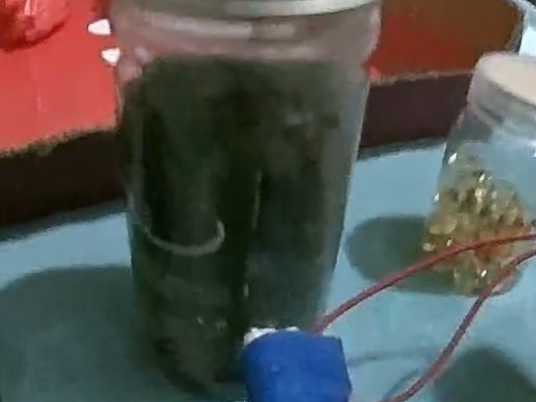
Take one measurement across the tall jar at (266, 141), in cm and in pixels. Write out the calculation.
True span ≈ 5.2 cm
Endpoints: (119, 141), (358, 141)
Apparent span = 358 − 119 = 239 px
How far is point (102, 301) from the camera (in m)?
0.19
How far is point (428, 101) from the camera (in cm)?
25.6
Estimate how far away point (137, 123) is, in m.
0.12
